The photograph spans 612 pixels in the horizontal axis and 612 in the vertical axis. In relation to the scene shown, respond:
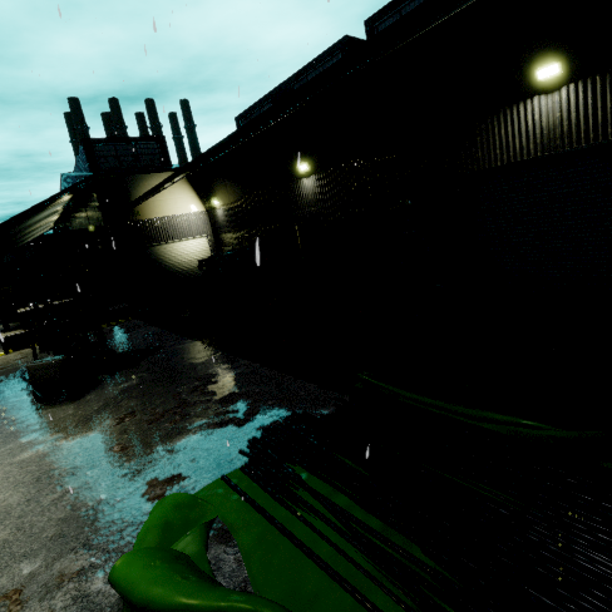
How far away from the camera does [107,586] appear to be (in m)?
4.35

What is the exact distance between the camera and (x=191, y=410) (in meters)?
8.55

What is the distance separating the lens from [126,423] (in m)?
8.55

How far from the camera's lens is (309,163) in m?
16.5

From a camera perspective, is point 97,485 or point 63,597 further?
point 97,485

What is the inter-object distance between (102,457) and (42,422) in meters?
3.46

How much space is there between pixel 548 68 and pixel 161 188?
1141 centimetres

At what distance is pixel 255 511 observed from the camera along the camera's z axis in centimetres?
499

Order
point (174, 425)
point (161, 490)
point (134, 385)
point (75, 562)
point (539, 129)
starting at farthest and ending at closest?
point (134, 385), point (539, 129), point (174, 425), point (161, 490), point (75, 562)

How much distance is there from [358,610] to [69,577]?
337 cm

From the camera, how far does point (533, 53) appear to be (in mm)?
9169

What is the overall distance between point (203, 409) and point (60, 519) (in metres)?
3.21

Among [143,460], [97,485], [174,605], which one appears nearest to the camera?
[174,605]

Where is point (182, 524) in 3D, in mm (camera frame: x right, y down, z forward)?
(-1518, 2683, 4921)

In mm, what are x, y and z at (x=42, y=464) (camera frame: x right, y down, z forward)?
(-4878, 2930, 7417)

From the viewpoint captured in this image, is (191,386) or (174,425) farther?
(191,386)

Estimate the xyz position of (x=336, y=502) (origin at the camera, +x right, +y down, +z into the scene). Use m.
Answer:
(0.35, 2.28, 4.67)

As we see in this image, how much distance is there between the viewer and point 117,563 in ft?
13.3

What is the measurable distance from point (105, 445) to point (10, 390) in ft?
24.8

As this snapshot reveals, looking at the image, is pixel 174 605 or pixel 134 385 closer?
pixel 174 605

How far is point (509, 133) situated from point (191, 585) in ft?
36.7

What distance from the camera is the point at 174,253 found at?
81.8 feet

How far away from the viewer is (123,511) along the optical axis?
18.4ft
